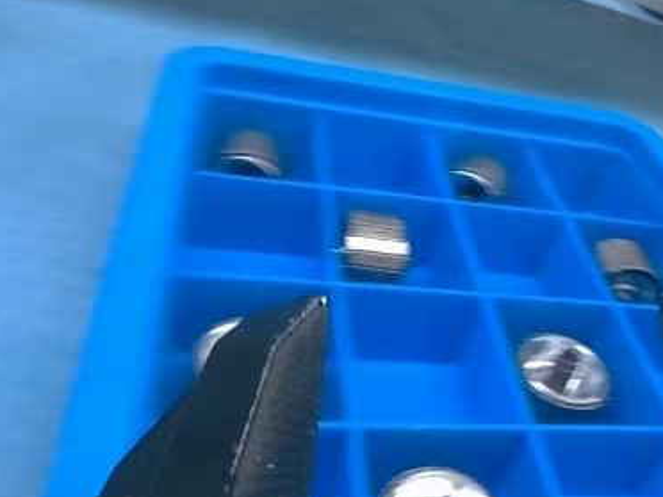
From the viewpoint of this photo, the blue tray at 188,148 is 245mm away.
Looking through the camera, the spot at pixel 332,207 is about 264mm away.
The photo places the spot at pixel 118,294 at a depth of 179mm.
